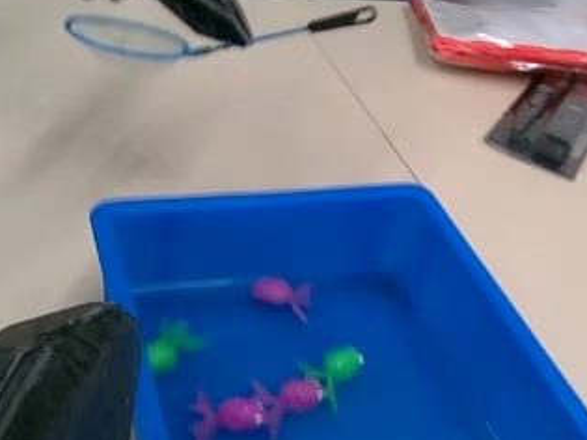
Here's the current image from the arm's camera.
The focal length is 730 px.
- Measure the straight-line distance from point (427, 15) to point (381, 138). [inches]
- 8.6 inches
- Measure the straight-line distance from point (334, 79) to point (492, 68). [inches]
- 6.6 inches
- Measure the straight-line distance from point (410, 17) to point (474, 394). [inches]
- 21.4 inches
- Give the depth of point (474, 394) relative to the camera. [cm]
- 37.3 centimetres
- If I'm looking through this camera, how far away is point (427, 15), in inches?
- 30.1 inches
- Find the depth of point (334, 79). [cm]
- 68.6 centimetres
